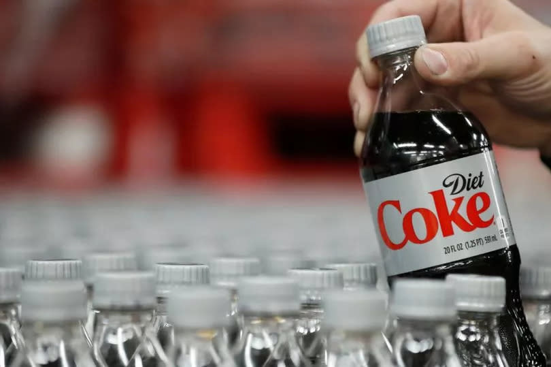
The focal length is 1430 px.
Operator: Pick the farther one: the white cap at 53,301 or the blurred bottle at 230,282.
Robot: The blurred bottle.
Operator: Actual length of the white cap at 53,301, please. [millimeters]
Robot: 30 mm.
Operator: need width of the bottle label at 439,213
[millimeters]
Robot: 71 mm.
